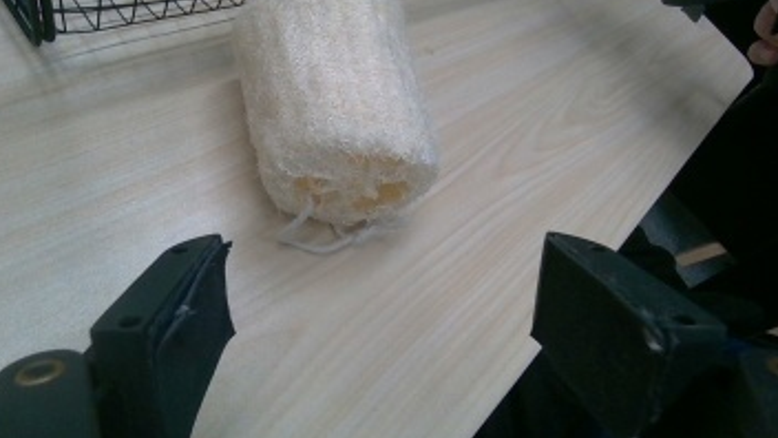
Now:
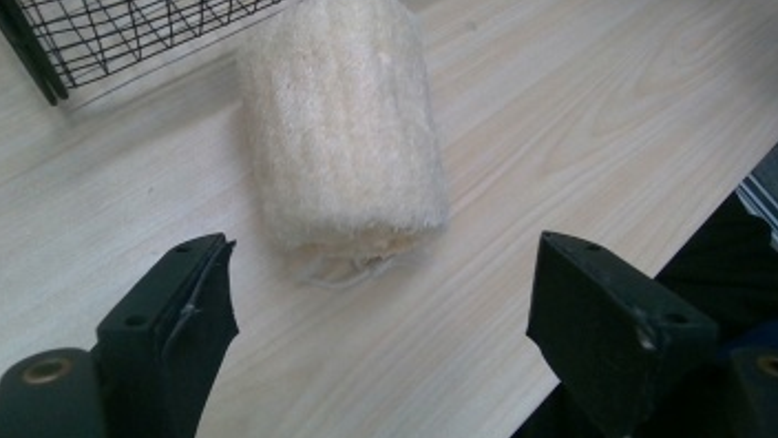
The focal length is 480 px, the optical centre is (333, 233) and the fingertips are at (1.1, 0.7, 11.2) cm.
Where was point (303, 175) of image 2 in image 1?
[311, 102]
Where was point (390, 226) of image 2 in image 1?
[392, 154]
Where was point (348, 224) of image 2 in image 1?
[354, 146]
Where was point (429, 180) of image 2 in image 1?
[423, 122]
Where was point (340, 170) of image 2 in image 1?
[347, 96]
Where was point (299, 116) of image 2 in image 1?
[305, 54]
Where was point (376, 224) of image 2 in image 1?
[380, 150]
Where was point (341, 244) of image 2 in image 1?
[335, 187]
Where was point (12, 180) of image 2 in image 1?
out of view
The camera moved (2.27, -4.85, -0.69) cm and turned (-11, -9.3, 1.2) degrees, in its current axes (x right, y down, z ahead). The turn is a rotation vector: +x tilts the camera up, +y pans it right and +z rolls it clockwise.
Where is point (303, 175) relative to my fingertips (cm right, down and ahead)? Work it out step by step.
In image 1: (311, 102)
Lens distortion: small
With the camera's turn undone = (311, 102) rotated by (11, 9.3, -1.2) degrees = (387, -5)
Disparity in y = -5 - 175 = -180 px
Pixels from centre = -5 - 233 = -238 px
Depth = (focal length * move down - pixels from centre * move ahead) / disparity = (480 * (-4.85) - (-238) * (-0.69)) / (-180) = (-2328 - 164.22) / (-180) = -2492.22 / (-180) = 13.8 cm
Right of the camera = (x - centre x) * depth / focal length = (303 - 333) * 13.8 / 480 = -0.9 cm
Down from the camera = (y - centre y) * depth / focal length = (175 - 233) * 13.8 / 480 = -1.7 cm
From the fingertips = (right, down, depth) - fingertips = (-0.9, -1.7, 13.8) - (1.1, 0.7, 11.2) = (-2.0, -2.4, 2.6) cm
Would the fingertips close on that exact spot? no
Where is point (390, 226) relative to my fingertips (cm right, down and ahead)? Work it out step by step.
In image 1: (392, 154)
Lens distortion: small
With the camera's turn undone = (392, 154) rotated by (11, 9.3, -1.2) degrees = (476, 48)
Disparity in y = 48 - 226 = -178 px
Pixels from centre = 48 - 233 = -185 px
Depth = (focal length * move down - pixels from centre * move ahead) / disparity = (480 * (-4.85) - (-185) * (-0.69)) / (-178) = (-2328 - 127.65) / (-178) = -2455.65 / (-178) = 13.8 cm
Right of the camera = (x - centre x) * depth / focal length = (390 - 333) * 13.8 / 480 = 1.6 cm
Down from the camera = (y - centre y) * depth / focal length = (226 - 233) * 13.8 / 480 = -0.2 cm
From the fingertips = (right, down, depth) - fingertips = (1.6, -0.2, 13.8) - (1.1, 0.7, 11.2) = (0.5, -0.9, 2.6) cm
Would the fingertips close on that exact spot? no
